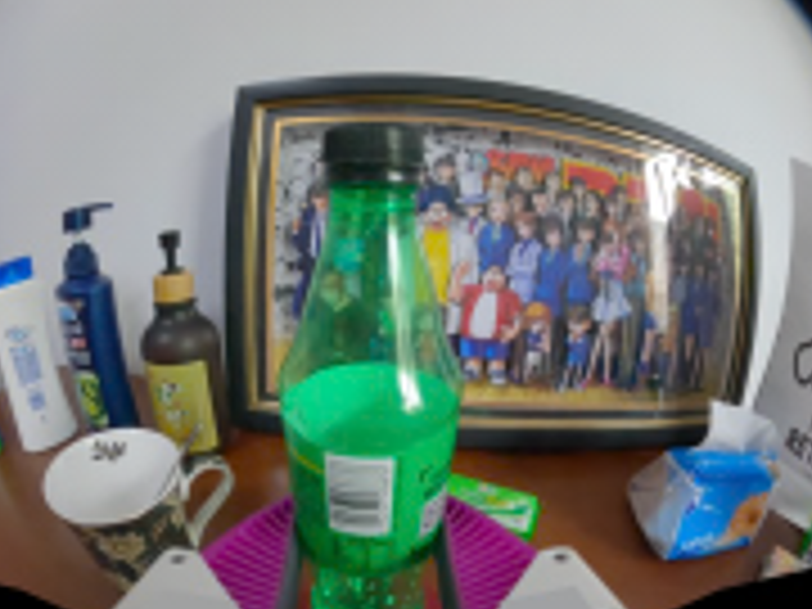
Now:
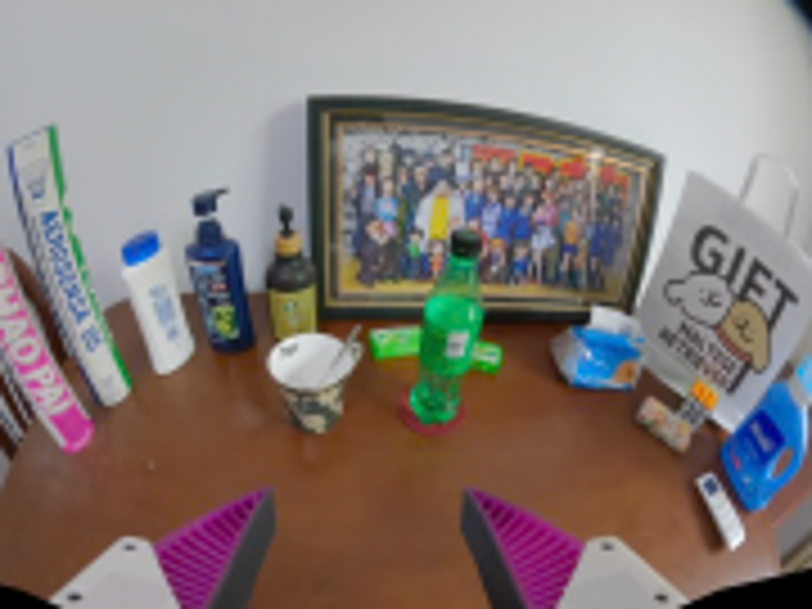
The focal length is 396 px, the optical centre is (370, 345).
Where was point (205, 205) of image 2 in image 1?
[76, 218]
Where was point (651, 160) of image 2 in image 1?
[739, 174]
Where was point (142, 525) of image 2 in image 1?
out of view
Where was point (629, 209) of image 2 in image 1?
[726, 256]
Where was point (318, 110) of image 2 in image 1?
[249, 105]
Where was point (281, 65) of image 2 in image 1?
[229, 70]
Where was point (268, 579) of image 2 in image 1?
out of view
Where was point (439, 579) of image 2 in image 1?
out of view
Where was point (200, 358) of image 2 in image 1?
hidden
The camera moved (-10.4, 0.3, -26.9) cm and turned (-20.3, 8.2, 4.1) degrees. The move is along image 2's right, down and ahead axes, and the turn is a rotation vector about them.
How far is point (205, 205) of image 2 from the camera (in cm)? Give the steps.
Match in image 1: (76, 218)
Lens distortion: too large to triangulate
Depth ~ 44.0 cm
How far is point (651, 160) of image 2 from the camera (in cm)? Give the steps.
Match in image 1: (739, 174)
Lens distortion: too large to triangulate
Depth ~ 49.9 cm
